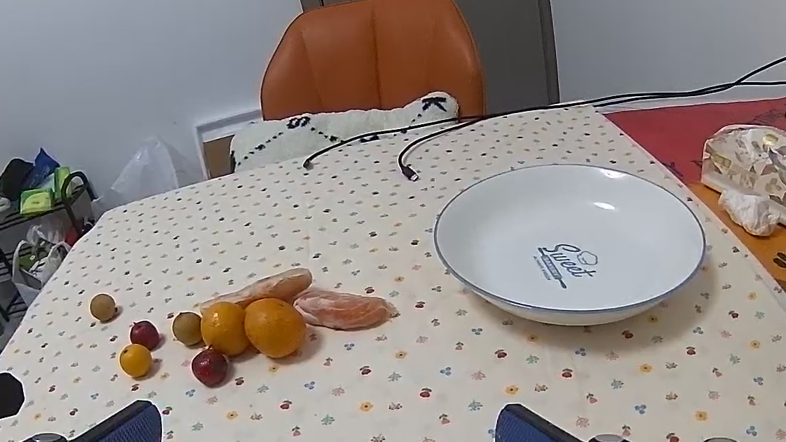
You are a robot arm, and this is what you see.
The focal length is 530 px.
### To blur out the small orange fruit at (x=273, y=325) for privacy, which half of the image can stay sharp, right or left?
right

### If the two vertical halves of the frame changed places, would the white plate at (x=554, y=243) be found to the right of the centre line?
no

